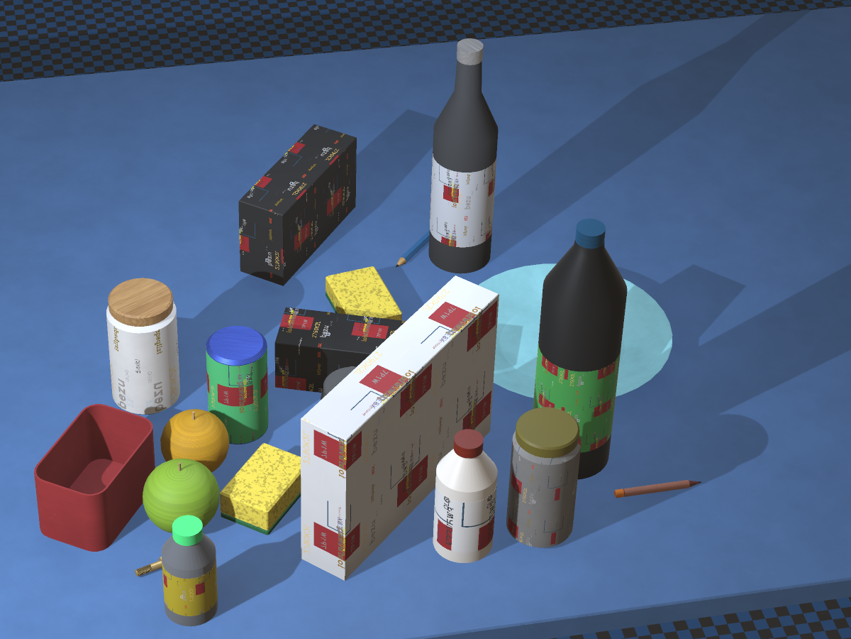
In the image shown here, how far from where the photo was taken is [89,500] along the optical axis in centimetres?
232.2

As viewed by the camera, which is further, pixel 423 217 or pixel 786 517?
pixel 423 217

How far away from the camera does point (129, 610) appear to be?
7.563ft

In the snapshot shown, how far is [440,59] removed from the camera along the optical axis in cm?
312.5

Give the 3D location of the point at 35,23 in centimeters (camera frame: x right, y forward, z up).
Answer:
(-74.9, 435.1, 56.7)

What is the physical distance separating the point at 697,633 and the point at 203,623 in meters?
1.074

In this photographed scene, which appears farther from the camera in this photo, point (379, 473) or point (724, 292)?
point (724, 292)

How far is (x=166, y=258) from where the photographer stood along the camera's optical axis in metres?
2.760

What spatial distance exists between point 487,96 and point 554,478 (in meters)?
0.869

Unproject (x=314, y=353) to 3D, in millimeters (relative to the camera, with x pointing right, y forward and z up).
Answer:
(-124, 2539, -38)

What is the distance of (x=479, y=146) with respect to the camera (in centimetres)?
264.0

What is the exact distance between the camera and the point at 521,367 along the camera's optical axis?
2.615m

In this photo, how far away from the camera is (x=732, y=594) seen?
235.1cm

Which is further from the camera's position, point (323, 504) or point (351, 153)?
point (351, 153)

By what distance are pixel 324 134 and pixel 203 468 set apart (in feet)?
1.886

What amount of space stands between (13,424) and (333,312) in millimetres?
380

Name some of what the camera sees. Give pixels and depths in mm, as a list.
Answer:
- bottle [189, 574]: 2244 mm
- sponge [361, 295]: 2669 mm

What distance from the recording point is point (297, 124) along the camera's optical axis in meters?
2.991
